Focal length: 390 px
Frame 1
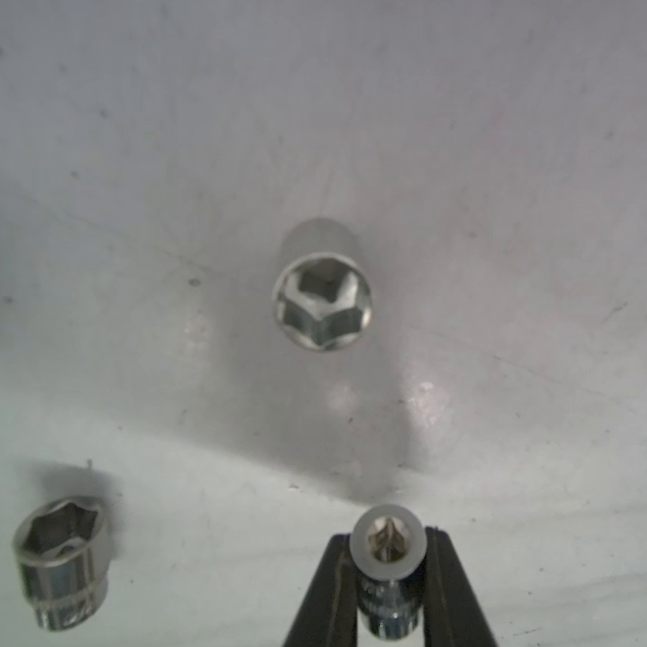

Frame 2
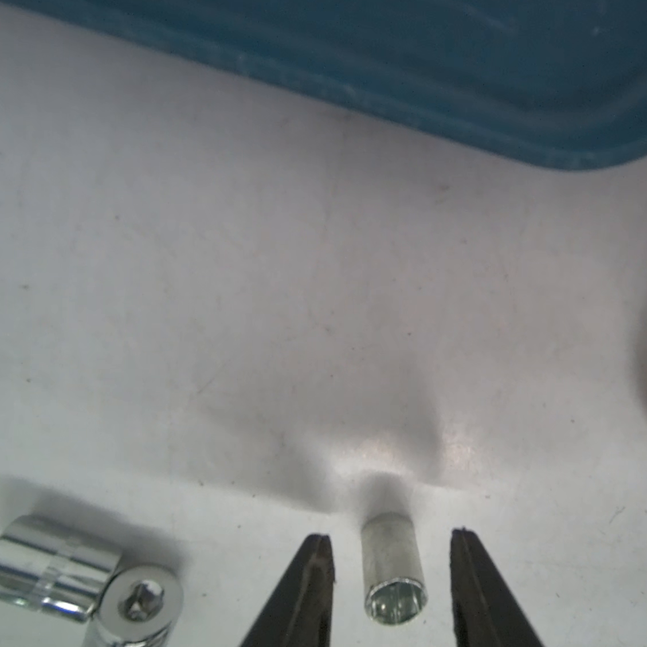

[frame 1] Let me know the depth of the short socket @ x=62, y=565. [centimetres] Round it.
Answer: Approx. 8 cm.
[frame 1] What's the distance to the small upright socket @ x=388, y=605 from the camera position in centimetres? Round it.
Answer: Approx. 8 cm.
